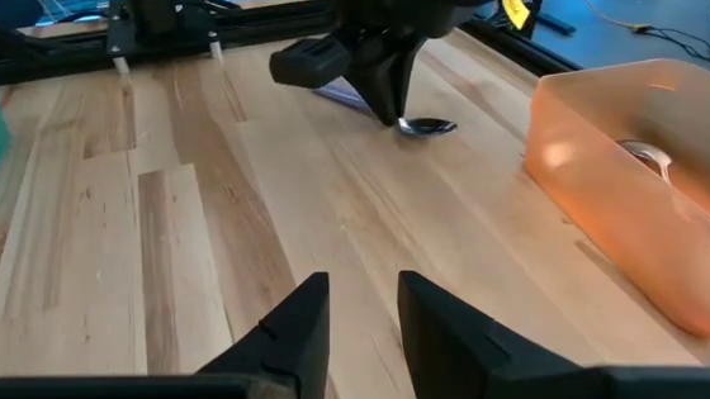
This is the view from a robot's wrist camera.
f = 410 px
The lateral offset of the spoon at x=416, y=127 from the gripper fingertips is 6.8 cm right.
The approach depth from the fingertips to the spoon at x=416, y=127 is about 27.4 cm.
